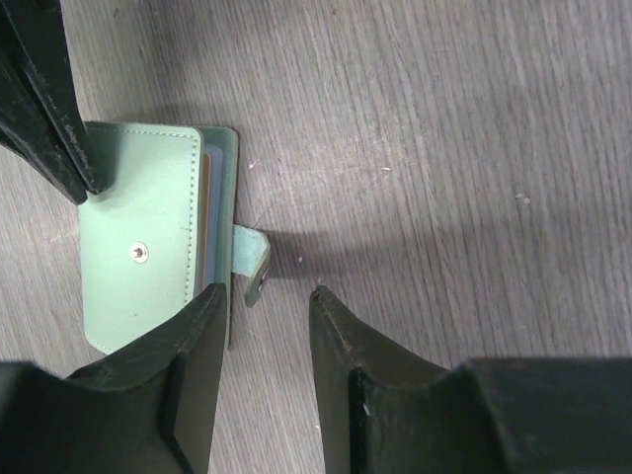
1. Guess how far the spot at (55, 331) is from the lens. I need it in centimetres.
approx. 23.5 cm
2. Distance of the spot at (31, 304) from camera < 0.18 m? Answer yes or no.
no
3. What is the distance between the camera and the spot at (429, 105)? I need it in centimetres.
approx. 15.7 cm
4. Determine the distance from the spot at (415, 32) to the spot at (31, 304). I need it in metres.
approx. 0.247 m
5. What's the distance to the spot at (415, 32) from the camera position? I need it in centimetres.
approx. 15.4 cm
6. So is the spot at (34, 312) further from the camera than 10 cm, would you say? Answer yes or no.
yes
